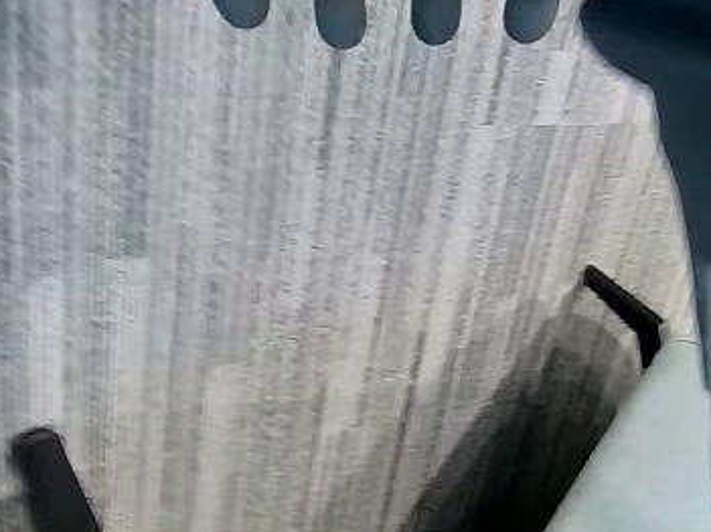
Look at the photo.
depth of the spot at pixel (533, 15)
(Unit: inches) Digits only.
6.4
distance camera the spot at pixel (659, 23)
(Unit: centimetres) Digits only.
5.7
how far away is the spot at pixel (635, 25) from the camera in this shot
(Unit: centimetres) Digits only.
6.0
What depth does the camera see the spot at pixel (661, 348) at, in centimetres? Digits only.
73.0
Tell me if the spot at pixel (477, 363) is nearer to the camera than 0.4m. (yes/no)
No.
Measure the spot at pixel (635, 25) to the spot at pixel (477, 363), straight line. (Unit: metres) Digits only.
0.664
